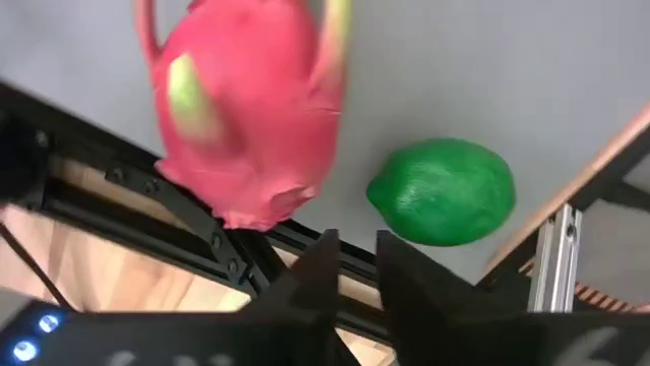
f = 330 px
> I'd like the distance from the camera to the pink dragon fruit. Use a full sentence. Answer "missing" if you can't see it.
The pink dragon fruit has a depth from the camera of 0.126 meters.
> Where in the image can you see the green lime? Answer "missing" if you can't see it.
[441, 191]
